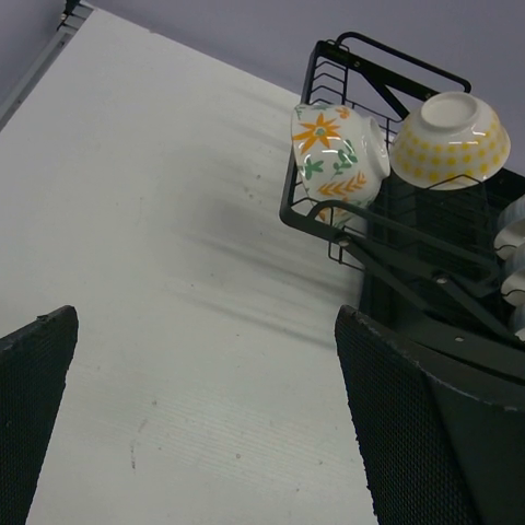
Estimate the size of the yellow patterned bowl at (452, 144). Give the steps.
Physical size ≈ 9.6 cm
Edges: (423, 104), (469, 185)
Size in pixels = √((469 − 423)² + (185 − 104)²) = 93 px
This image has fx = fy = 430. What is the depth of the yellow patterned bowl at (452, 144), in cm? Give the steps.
Depth = focal length × physical size / size in pixels = 430 × 9.6 / 93 = 44.4 cm
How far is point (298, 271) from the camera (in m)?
0.52
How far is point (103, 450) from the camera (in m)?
0.37
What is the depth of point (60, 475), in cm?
35.1
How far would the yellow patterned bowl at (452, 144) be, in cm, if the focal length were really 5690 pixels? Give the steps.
Depth = focal length × physical size / size in pixels = 5690 × 9.6 / 93 = 587.4 cm
